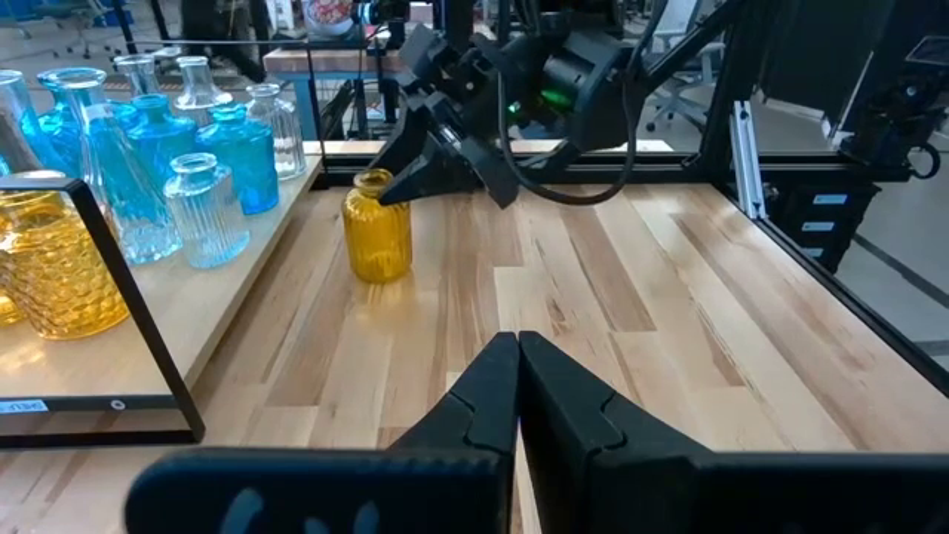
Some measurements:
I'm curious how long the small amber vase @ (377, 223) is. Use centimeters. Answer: 10.5 centimeters.
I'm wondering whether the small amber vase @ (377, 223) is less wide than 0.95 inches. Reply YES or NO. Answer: NO.
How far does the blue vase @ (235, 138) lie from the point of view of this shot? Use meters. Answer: 0.442 meters.
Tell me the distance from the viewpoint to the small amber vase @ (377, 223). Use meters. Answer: 0.428 meters.
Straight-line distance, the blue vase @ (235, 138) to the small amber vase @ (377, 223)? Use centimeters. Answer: 15.8 centimeters.
